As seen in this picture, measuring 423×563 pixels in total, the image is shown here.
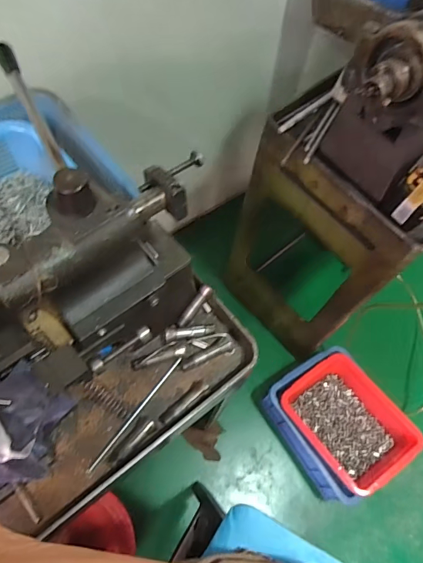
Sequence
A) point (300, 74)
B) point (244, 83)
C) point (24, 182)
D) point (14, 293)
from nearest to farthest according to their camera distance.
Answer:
point (14, 293) → point (24, 182) → point (244, 83) → point (300, 74)

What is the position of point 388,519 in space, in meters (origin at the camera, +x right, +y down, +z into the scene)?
(0.504, 0.681, 1.141)

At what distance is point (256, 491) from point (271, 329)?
471 mm

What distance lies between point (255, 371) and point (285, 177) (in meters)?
0.641

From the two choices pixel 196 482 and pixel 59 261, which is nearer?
pixel 59 261

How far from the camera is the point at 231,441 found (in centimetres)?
117.6

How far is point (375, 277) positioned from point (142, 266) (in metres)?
0.525

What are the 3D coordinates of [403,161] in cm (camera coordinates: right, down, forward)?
(30.1, -18.7, 66.7)

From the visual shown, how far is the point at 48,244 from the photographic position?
1.214 ft

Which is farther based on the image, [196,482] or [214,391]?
[196,482]

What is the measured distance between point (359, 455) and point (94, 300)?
3.087 feet

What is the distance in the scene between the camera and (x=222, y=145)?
1217 millimetres

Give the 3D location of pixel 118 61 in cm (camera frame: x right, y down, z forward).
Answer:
(-16.9, -39.5, 75.4)

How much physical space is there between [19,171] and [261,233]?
2.354 feet

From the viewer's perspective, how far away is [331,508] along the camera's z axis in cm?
114.0

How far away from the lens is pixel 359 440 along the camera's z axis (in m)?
1.104

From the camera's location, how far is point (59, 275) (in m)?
0.376

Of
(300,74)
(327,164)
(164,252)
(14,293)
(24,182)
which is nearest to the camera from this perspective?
(14,293)

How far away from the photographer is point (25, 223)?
0.595 metres

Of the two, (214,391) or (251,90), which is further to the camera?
(251,90)

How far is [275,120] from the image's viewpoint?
790 mm

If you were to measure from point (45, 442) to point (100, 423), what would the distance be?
0.201 metres

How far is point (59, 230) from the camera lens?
379mm
